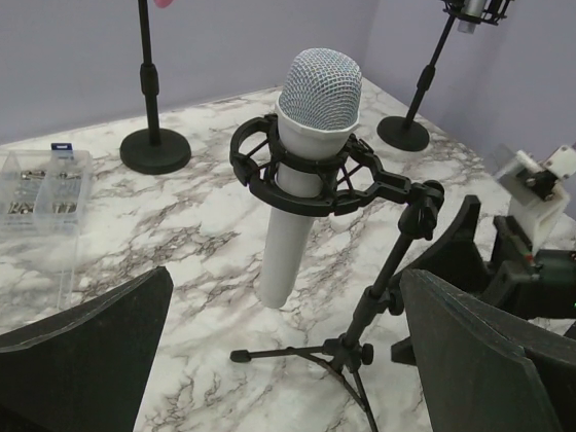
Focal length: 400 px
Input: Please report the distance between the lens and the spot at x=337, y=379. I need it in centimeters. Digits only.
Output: 43.5
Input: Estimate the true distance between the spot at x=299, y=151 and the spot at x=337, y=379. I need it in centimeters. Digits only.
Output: 29.8
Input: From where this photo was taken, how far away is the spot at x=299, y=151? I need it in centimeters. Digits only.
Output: 23.6
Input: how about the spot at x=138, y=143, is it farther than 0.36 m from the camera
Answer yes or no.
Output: Yes
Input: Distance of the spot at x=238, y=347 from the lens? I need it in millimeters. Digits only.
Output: 451
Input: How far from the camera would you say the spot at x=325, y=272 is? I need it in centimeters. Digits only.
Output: 54.7
